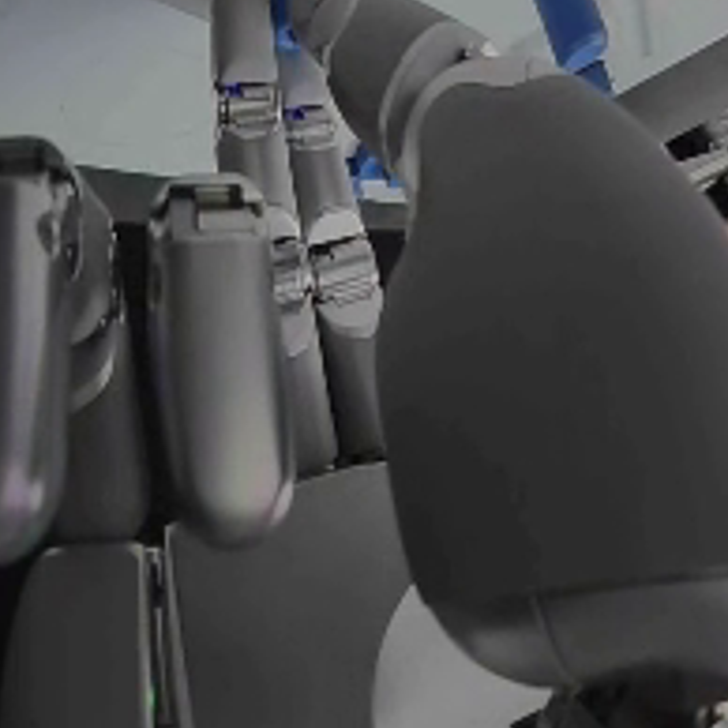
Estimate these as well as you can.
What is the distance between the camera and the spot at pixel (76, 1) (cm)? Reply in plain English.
Approximately 11.3 cm.

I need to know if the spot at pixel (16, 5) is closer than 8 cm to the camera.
no

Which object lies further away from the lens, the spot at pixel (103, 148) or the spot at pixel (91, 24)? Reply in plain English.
Looks like the spot at pixel (103, 148).

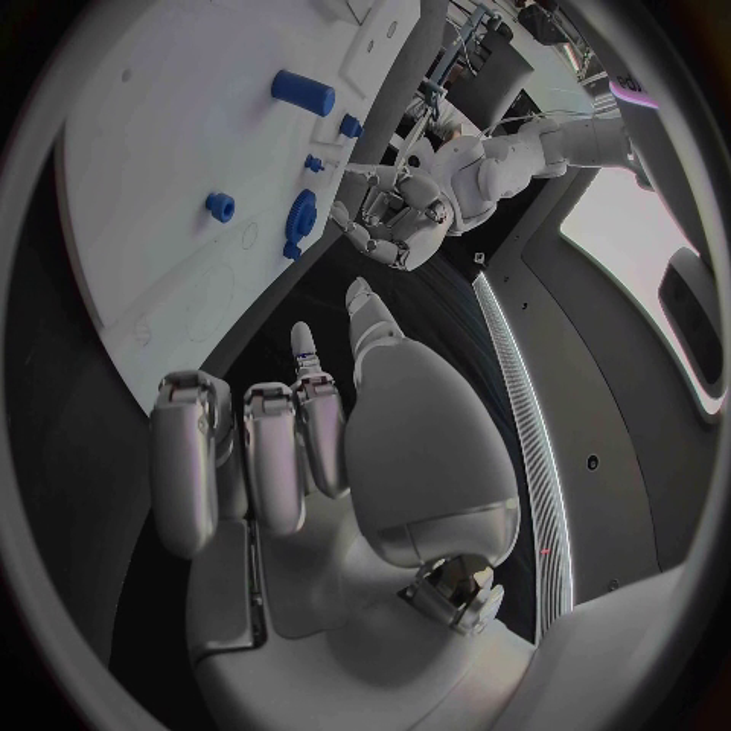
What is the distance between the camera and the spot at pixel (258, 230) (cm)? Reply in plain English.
Approximately 17.4 cm.

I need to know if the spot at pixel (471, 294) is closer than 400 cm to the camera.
yes

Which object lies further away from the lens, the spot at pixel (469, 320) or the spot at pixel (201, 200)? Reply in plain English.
Looks like the spot at pixel (469, 320).

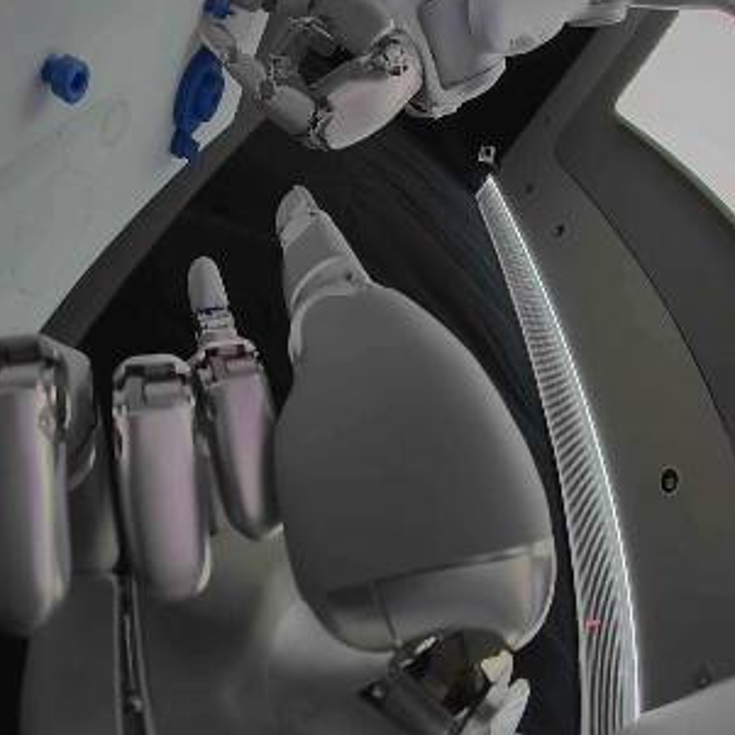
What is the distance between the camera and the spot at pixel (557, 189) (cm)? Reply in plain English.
Approximately 232.9 cm.

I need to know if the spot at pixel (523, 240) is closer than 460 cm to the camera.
yes

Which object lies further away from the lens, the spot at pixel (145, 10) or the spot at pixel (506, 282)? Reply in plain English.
Looks like the spot at pixel (506, 282).

